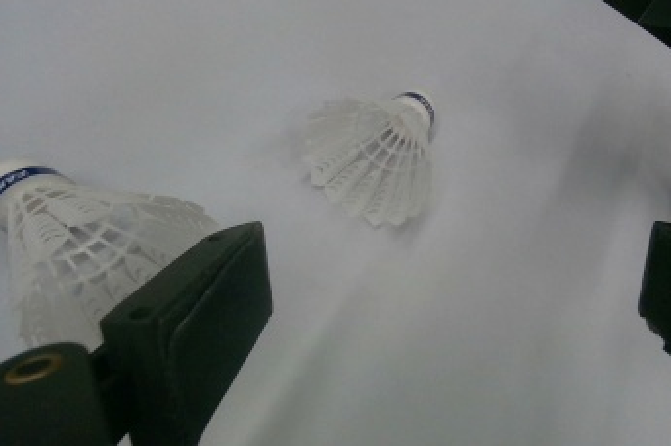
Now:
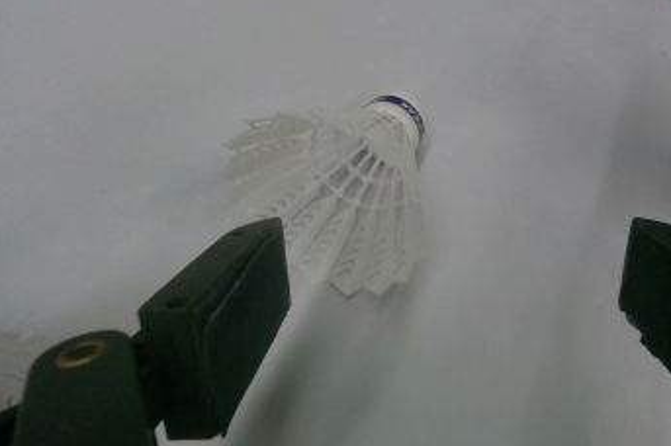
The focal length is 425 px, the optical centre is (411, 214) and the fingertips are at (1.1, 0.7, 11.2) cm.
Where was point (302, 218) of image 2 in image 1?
[345, 172]
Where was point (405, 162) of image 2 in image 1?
[421, 140]
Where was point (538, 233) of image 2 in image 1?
[512, 202]
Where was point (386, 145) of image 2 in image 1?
[410, 127]
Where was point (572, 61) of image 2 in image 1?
[552, 77]
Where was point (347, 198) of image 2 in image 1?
[376, 162]
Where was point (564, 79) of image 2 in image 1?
[544, 90]
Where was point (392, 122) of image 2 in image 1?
[413, 111]
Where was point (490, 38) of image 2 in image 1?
[489, 53]
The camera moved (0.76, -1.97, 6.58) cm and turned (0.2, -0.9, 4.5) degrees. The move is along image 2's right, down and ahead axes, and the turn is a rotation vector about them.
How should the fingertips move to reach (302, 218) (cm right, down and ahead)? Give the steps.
Match in image 1: (345, 172)
Lens distortion: small
With the camera's turn undone = (345, 172) rotated by (-0.2, 0.9, -4.5) degrees = (349, 179)
Parallax in x = 349 - 302 = 47 px
Pixels from centre = 349 - 411 = -62 px
Depth = (focal length × move right - pixels from centre × move ahead) / parallax = (425 × 0.76 - (-62) × 6.58) / 47 = (323 - (-407.96)) / 47 = 730.96 / 47 = 15.6 cm
Right of the camera = (x - centre x) × depth / focal length = (302 - 411) × 15.6 / 425 = -4.0 cm
Down from the camera = (y - centre y) × depth / focal length = (218 - 214) × 15.6 / 425 = 0.1 cm
Offset = (right, down, depth) - fingertips = (-4.0, 0.1, 15.6) - (1.1, 0.7, 11.2) = (-5.1, -0.6, 4.4) cm
Is that point where the fingertips would close? no
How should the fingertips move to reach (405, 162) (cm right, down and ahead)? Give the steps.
Match in image 1: (421, 140)
Lens distortion: small
With the camera's turn undone = (421, 140) rotated by (-0.2, 0.9, -4.5) degrees = (422, 141)
Parallax in y = 141 - 162 = -21 px
Pixels from centre = 141 - 214 = -73 px
Depth = (focal length × move down - pixels from centre × move ahead) / parallax = (425 × (-1.97) - (-73) × 6.58) / (-21) = (-837.25 - (-480.34)) / (-21) = -356.91 / (-21) = 17.0 cm
Right of the camera = (x - centre x) × depth / focal length = (405 - 411) × 17.0 / 425 = -0.2 cm
Down from the camera = (y - centre y) × depth / focal length = (162 - 214) × 17.0 / 425 = -2.1 cm
Offset = (right, down, depth) - fingertips = (-0.2, -2.1, 17.0) - (1.1, 0.7, 11.2) = (-1.3, -2.8, 5.8) cm
Is that point where the fingertips would close? no
